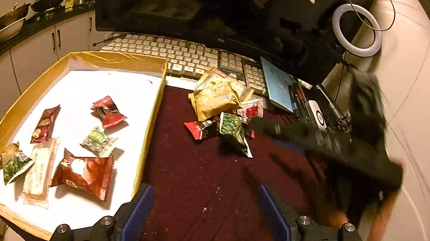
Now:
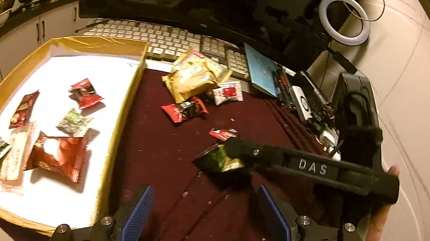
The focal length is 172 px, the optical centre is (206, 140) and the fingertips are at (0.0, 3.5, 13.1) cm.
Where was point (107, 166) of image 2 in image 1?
[136, 188]
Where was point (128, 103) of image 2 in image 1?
[152, 123]
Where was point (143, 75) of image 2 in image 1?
[164, 92]
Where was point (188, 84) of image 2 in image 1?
[211, 103]
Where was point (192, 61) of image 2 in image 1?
[215, 80]
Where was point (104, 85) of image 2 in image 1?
[126, 103]
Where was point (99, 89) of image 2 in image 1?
[121, 108]
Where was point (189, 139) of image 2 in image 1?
[210, 158]
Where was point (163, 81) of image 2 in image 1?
[189, 99]
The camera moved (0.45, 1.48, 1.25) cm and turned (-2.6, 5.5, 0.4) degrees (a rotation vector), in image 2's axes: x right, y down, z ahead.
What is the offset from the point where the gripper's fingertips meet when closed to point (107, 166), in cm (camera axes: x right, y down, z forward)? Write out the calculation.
Match in image 1: (136, 188)
Lens distortion: too large to triangulate
Depth by eye ≈ 11.8 cm
Right of the camera ≈ -7.8 cm
Down from the camera ≈ 2.1 cm
Offset = (right, down, depth) − fingertips = (-7.8, 2.1, 11.8) − (0.0, 3.5, 13.1) = (-7.8, -1.4, -1.3) cm
Would the fingertips close on that exact spot? no
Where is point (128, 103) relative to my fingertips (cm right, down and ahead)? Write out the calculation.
Match in image 1: (152, 123)
Lens distortion: too large to triangulate
Depth by eye ≈ 18.2 cm
Right of the camera ≈ -9.1 cm
Down from the camera ≈ -4.3 cm
Offset = (right, down, depth) − fingertips = (-9.1, -4.3, 18.2) − (0.0, 3.5, 13.1) = (-9.1, -7.8, 5.1) cm
Would the fingertips close on that exact spot? no
